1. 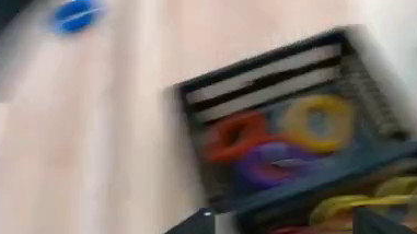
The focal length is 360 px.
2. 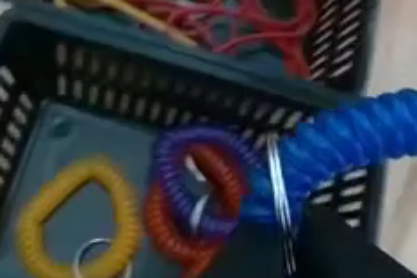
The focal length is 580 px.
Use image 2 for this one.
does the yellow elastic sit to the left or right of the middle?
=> left
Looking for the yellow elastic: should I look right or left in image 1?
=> right
